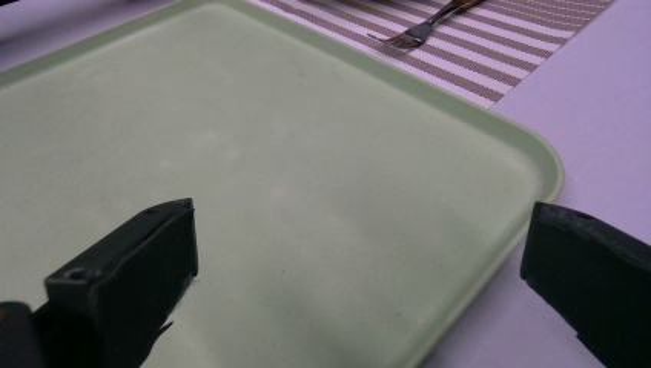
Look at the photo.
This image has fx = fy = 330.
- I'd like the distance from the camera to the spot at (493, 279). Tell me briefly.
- Somewhere near 14.6 centimetres.
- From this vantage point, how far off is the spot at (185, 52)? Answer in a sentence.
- It's about 29.5 centimetres away.
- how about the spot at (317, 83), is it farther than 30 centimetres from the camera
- no
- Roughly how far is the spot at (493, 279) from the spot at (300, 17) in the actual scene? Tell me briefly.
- 28.3 centimetres
